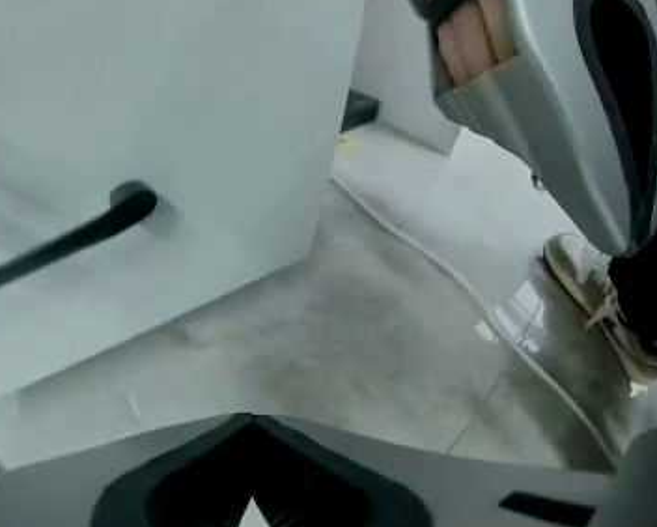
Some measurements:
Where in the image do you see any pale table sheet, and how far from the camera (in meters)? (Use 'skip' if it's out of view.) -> skip
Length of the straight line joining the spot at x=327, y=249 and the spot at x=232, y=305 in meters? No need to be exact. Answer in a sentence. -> As the crow flies, the spot at x=327, y=249 to the spot at x=232, y=305 is 0.13 m.
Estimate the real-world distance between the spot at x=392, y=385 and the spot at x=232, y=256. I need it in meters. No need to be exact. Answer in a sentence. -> The actual distance between the spot at x=392, y=385 and the spot at x=232, y=256 is close to 0.19 m.
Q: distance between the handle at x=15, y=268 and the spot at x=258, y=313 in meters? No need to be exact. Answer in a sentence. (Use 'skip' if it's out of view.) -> distance from the handle at x=15, y=268 to the spot at x=258, y=313 is roughly 0.22 m
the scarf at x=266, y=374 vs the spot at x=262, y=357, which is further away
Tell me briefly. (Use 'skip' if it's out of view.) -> skip
